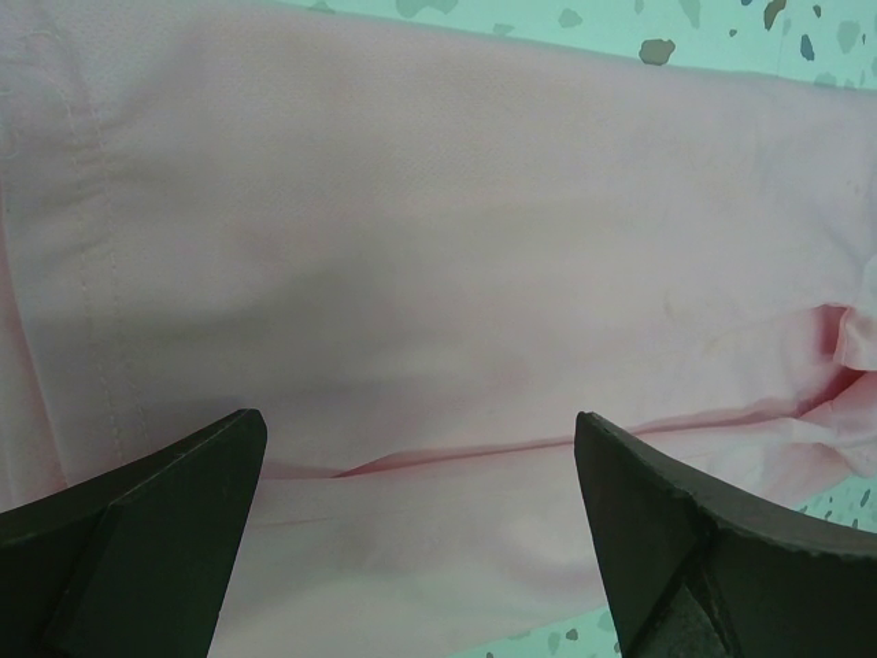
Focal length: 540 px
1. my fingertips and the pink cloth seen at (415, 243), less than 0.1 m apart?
yes
